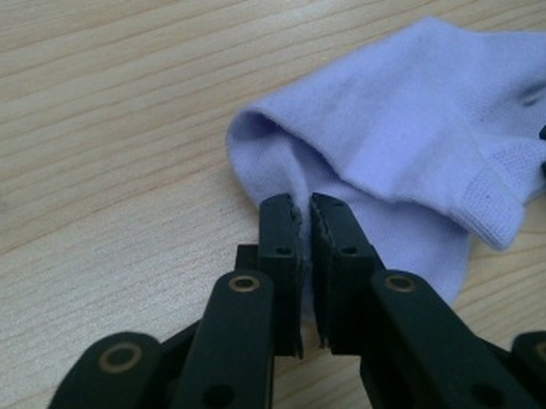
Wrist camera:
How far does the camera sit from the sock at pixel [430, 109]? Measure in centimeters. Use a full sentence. The z-distance from the camera to the sock at pixel [430, 109] is 10.8 centimetres.
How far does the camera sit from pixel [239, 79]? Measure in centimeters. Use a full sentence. The z-distance from the camera to pixel [239, 79] is 13.6 centimetres.
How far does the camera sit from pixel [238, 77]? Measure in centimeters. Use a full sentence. The z-distance from the camera to pixel [238, 77] is 13.6 centimetres.
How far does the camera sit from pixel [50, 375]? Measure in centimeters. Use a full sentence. The z-distance from the camera to pixel [50, 375] is 9.6 centimetres.
